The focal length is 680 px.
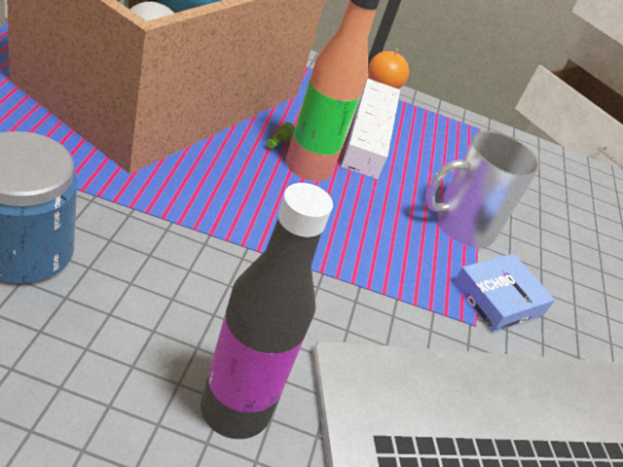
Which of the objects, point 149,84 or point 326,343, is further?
point 149,84

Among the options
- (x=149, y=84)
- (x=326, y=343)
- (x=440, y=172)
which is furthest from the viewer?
(x=440, y=172)

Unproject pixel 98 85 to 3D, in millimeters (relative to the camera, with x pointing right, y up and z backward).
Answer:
(-216, 151, -693)

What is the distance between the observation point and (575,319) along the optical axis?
0.75 metres

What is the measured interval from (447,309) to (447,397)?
0.395ft

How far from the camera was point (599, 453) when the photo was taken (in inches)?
23.90

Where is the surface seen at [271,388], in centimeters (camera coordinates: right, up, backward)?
(-3.0, -11.4, -49.8)

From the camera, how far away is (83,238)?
2.126 ft

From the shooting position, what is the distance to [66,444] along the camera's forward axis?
1.644ft

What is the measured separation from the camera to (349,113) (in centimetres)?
75.0

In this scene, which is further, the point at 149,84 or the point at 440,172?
the point at 440,172

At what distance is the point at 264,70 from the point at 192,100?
0.12m

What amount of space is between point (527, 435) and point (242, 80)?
49.5 cm

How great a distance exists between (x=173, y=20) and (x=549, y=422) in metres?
0.52

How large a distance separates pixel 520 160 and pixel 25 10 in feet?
1.85

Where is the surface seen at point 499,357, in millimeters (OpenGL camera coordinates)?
(186, -123, -663)

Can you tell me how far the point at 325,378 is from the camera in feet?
1.93

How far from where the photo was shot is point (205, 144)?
2.629 feet

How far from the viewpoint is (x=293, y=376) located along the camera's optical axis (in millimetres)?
597

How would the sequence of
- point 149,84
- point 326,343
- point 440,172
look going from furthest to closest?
point 440,172
point 149,84
point 326,343

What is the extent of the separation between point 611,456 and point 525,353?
5.01 inches

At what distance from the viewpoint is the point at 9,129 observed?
2.391 ft
